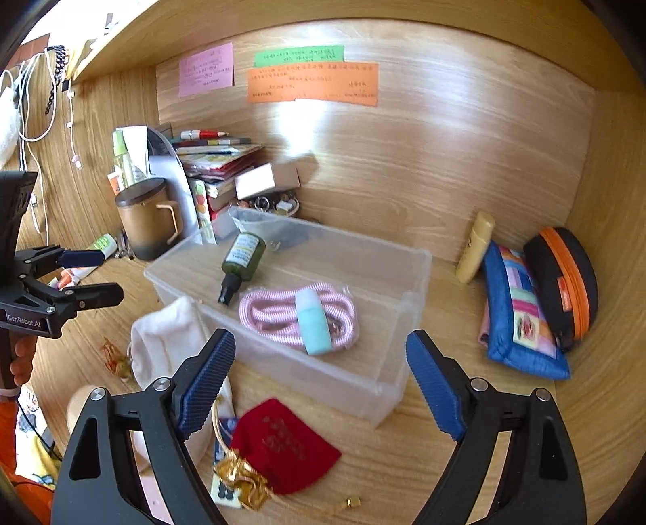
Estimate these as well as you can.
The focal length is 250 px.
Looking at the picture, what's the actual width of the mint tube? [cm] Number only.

2.6

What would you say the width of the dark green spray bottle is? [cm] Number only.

4.0

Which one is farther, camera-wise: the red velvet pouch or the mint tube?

mint tube

